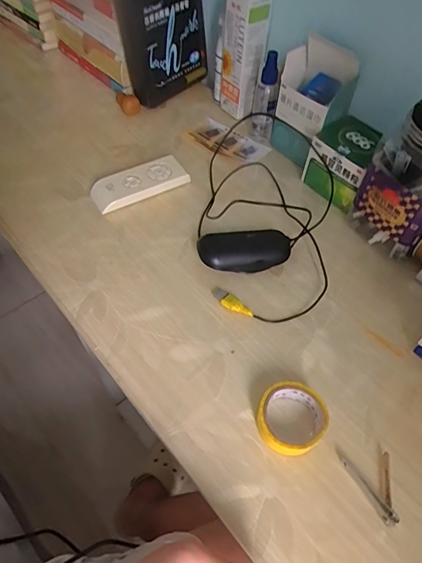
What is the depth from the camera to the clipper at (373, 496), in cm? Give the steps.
Edges: (338, 450), (394, 526)
True span across the line of sight ≈ 8.0 cm
Apparent span = sqrt((394 - 338)^2 + (526 - 450)^2) = 94 px
Focal length ≈ 400 px
Depth = focal length * true span / apparent span = 400 * 8.0 / 94 = 34.0 cm
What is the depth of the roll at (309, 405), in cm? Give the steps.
Edges: (292, 381), (292, 456)
True span across the line of sight ≈ 6.9 cm
Apparent span = 456 - 381 = 75 px
Depth = focal length * true span / apparent span = 400 * 6.9 / 75 = 36.8 cm
